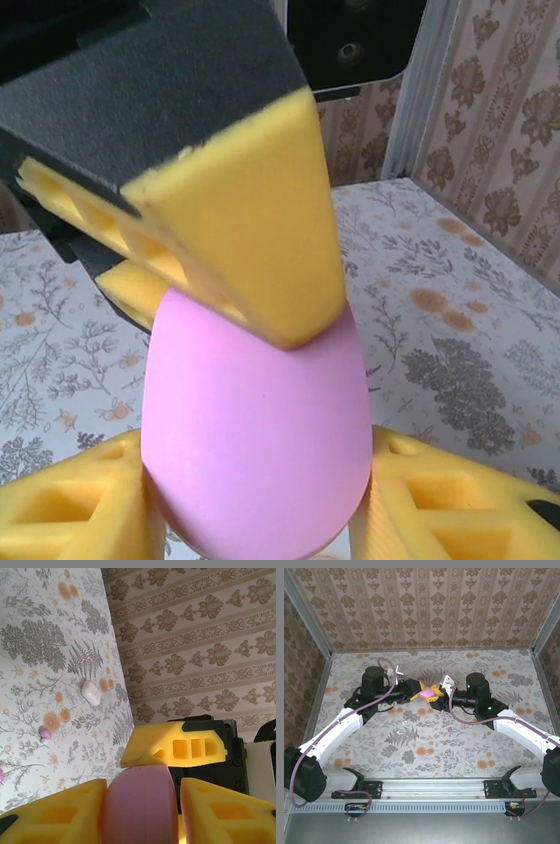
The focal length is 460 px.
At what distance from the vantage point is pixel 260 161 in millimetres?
69

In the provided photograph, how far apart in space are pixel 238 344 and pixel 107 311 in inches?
17.31

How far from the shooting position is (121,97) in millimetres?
71

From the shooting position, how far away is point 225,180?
0.067 metres

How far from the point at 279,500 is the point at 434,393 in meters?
0.396

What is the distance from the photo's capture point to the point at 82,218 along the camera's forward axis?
0.083 metres

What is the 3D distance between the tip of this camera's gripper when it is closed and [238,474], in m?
0.022

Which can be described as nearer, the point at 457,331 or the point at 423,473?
the point at 423,473

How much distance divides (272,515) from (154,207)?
5.0 centimetres

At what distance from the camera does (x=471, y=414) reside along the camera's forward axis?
41.9cm

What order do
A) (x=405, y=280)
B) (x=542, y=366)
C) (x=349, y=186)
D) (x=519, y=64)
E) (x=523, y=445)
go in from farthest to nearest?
1. (x=349, y=186)
2. (x=519, y=64)
3. (x=405, y=280)
4. (x=542, y=366)
5. (x=523, y=445)

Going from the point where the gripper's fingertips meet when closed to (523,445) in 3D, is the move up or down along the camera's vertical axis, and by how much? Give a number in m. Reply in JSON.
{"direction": "down", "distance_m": 0.106}

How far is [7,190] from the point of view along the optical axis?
0.620 metres

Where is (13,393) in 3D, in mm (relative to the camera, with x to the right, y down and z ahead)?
(-241, 103, 393)

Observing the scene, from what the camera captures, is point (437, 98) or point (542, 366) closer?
point (542, 366)

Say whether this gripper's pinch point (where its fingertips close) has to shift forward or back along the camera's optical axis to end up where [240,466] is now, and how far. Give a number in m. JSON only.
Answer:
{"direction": "back", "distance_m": 0.021}

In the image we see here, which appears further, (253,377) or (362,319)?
(362,319)

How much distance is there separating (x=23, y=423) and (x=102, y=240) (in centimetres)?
36.2

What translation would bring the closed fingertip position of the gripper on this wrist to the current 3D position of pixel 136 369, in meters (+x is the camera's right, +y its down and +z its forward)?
(-0.133, 0.050, 0.334)

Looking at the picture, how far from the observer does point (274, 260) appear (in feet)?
0.237

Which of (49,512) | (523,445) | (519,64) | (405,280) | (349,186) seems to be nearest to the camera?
(49,512)

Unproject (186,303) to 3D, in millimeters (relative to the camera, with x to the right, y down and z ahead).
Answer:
(-17, 4, 84)

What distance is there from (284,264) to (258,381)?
0.068 ft

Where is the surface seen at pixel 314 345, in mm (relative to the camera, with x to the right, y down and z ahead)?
(6, 12, 82)

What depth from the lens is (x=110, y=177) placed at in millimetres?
64

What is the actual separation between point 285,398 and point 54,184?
56mm

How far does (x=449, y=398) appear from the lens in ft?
1.414
